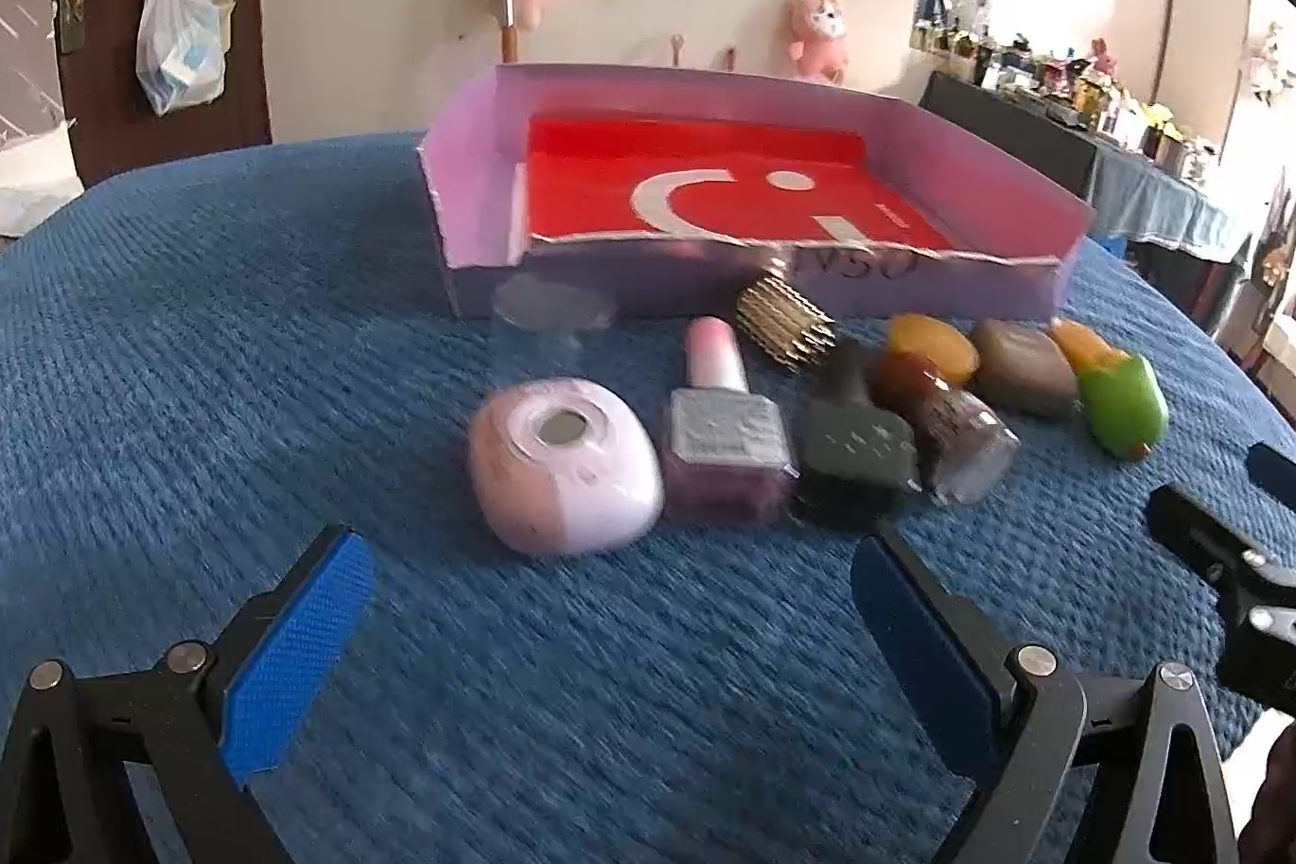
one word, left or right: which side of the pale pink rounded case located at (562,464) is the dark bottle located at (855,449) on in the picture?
right
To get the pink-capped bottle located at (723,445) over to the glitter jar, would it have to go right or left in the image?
right
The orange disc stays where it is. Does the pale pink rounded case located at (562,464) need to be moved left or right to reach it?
right
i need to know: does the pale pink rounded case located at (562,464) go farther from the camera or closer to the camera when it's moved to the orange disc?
farther
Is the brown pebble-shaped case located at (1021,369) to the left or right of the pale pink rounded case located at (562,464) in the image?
right
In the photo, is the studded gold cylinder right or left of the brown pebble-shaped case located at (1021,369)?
left
